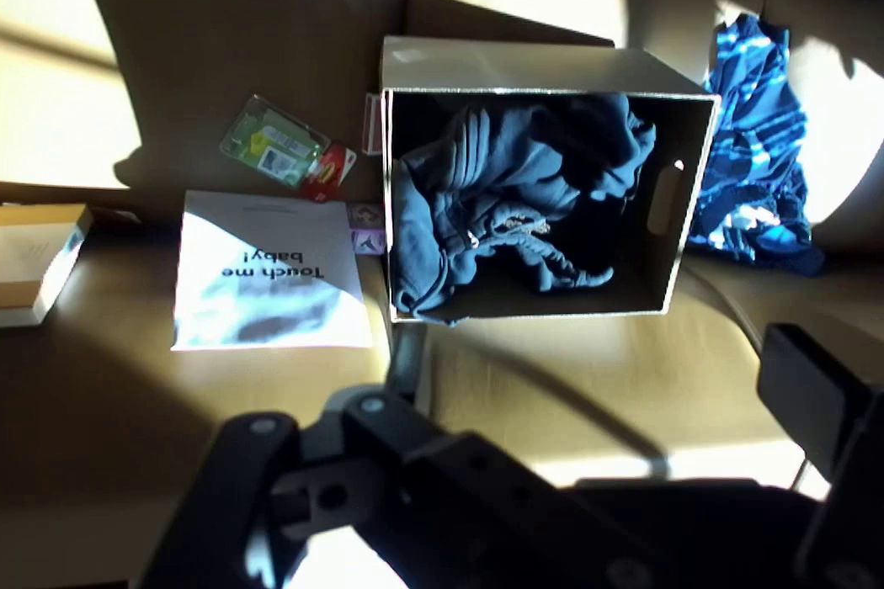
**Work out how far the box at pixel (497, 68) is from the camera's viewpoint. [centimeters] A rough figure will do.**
About 74 cm

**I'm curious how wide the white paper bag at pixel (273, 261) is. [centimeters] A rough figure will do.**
About 23 cm

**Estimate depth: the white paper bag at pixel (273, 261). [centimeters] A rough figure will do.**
About 85 cm

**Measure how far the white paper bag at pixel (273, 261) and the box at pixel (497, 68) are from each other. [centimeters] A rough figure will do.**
About 40 cm

